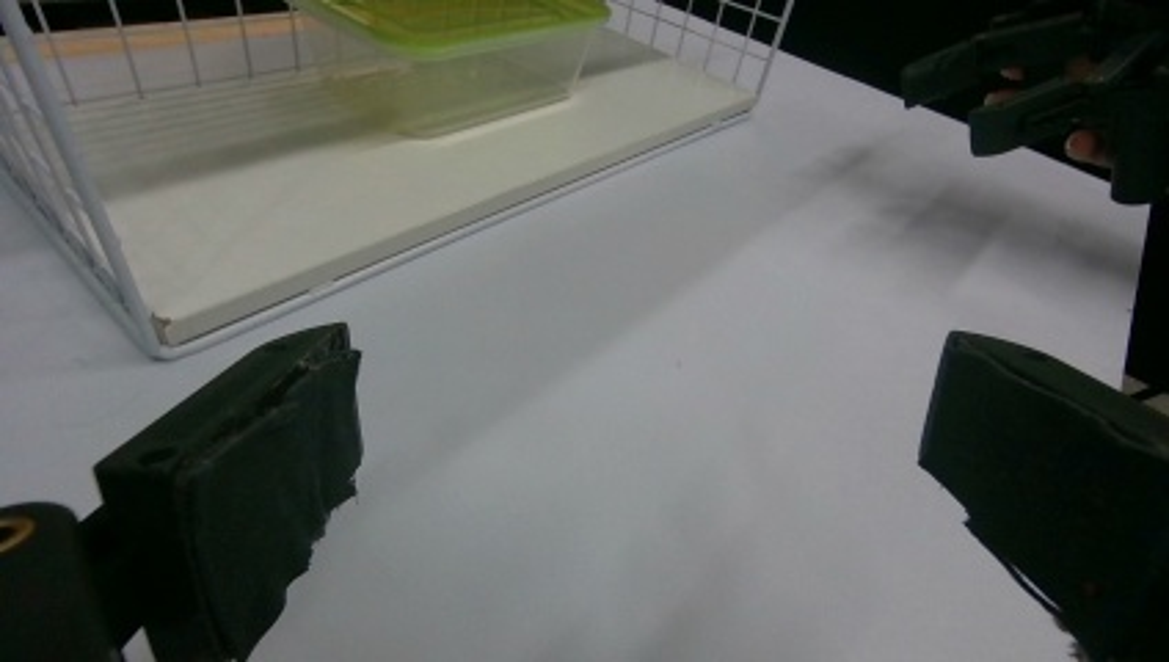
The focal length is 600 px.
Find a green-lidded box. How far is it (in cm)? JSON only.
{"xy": [445, 64], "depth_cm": 27.6}
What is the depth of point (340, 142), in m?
0.280
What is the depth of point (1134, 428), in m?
0.064
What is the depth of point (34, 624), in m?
0.047
